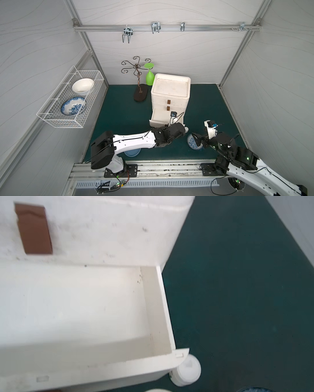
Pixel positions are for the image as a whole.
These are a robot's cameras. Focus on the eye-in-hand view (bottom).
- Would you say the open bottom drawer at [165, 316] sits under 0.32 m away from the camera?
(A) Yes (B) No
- A
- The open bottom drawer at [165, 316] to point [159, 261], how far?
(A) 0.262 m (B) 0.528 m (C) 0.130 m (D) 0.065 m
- D
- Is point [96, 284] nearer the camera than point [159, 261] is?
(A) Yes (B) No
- B
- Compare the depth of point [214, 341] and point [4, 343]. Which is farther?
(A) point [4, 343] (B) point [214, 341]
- B
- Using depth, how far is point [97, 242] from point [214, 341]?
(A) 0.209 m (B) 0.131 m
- A
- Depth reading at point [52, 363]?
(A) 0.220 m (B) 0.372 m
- A
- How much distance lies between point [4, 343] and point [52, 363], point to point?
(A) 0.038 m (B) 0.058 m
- B
